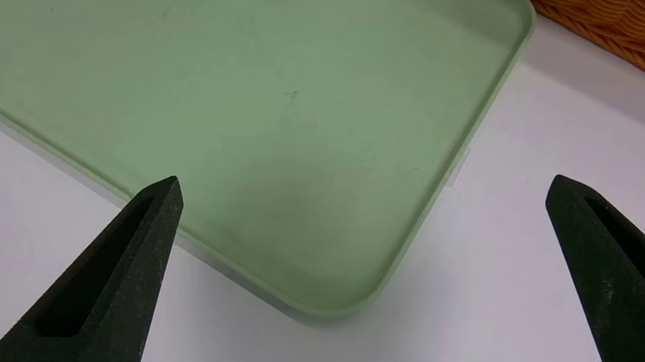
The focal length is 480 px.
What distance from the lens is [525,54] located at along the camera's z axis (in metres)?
0.33

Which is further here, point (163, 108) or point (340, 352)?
point (163, 108)

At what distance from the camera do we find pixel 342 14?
33.6 cm

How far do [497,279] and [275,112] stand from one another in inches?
6.35

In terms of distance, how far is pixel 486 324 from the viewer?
9.49 inches

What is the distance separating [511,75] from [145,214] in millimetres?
281

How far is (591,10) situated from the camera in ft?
1.02

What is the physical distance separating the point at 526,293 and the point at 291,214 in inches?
5.22

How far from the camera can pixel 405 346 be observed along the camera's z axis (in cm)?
23.5

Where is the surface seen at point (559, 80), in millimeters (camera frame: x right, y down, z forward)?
(155, -65, 316)

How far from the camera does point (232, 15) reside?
33.4 cm

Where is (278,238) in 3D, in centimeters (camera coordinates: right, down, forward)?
(-2.4, 3.1, 25.9)

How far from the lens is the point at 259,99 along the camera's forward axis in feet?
0.99

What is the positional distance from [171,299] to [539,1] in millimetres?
307

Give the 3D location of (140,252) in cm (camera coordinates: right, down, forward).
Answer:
(-3.5, 1.4, 9.1)

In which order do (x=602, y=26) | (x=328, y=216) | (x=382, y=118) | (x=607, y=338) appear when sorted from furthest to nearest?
(x=602, y=26)
(x=382, y=118)
(x=328, y=216)
(x=607, y=338)

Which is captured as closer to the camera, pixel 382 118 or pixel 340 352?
pixel 340 352

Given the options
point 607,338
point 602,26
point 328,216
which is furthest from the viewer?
point 602,26

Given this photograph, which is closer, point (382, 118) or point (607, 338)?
point (607, 338)

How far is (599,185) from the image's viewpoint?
0.28 m

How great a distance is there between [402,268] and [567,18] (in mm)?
214

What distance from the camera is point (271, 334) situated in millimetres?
237

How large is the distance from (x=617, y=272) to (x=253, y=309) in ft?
0.61
